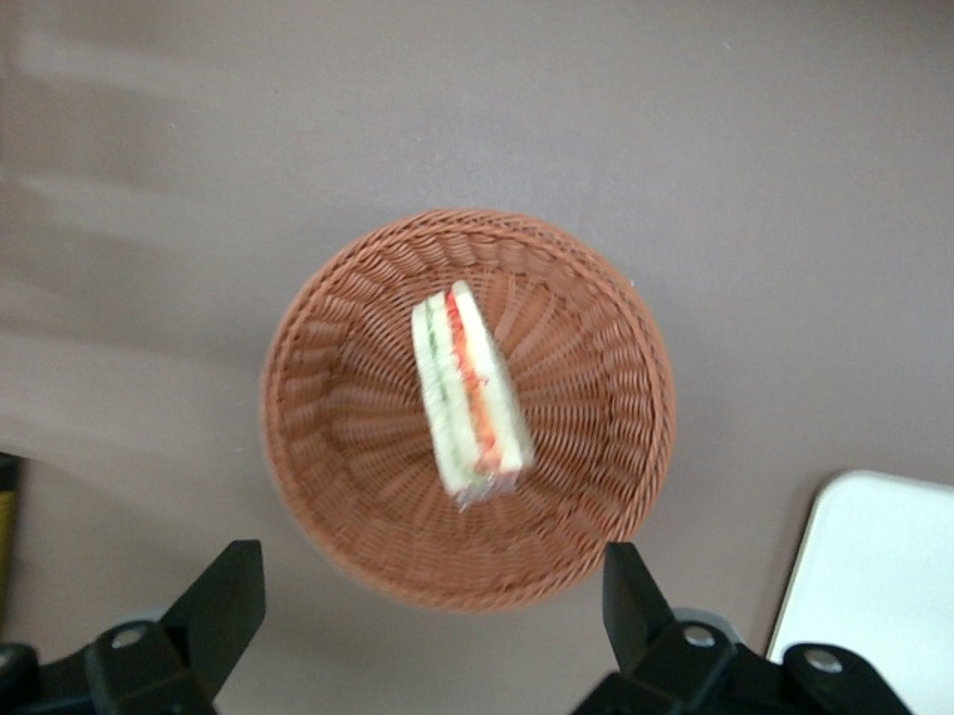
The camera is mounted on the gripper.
the sandwich at x=470, y=392 aperture needed	6 cm
breadth of the reddish-brown woven basket at x=313, y=492	29 cm
distant one of the cream tray at x=878, y=581, the sandwich at x=470, y=392	the cream tray
distance from the sandwich at x=470, y=392 to the cream tray at x=878, y=581	40 cm
the reddish-brown woven basket at x=313, y=492 distance from lens	43 cm
